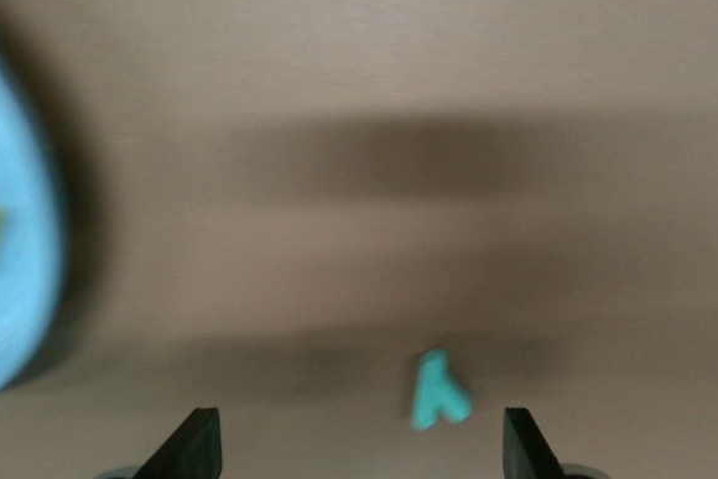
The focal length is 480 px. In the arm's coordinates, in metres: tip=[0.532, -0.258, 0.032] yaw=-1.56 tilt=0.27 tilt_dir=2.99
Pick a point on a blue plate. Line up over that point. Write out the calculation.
Blue plate: pixel (27, 218)
Spot straight below the gripper: (372, 353)
Offset right in the image ≈ -0.120 m
Offset up in the image ≈ 0.065 m
Image right, in the arm's axes = (cos(yaw), sin(yaw)) = (cos(-1.56), sin(-1.56)) = (0.011, -1.000)
Image up, in the arm's axes = (-sin(yaw), cos(yaw)) = (1.000, 0.011)
Move = offset right × image right + offset up × image up = -0.120 × (0.011, -1.000) + 0.065 × (1.000, 0.011) = (0.064, 0.121) m
Target = tip + move = (0.532, -0.258) + (0.064, 0.121) = (0.596, -0.137) m
Distance to move = √(0.064² + 0.121²) = 0.137 m
Lined up before the move (within 0.02 m)? 0.137 ≥ 0.02, so no
